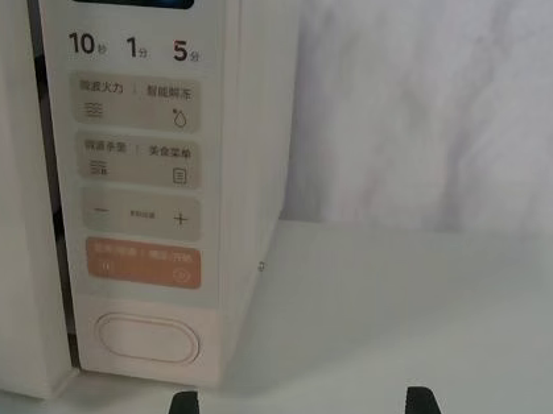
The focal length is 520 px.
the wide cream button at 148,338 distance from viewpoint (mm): 273
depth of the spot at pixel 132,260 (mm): 256
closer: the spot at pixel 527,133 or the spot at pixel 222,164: spot at pixel 222,164
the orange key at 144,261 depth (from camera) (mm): 255
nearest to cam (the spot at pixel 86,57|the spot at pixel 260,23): spot at pixel 86,57
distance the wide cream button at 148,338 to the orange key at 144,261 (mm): 47
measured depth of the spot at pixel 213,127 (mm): 227
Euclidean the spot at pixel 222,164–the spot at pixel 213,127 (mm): 17
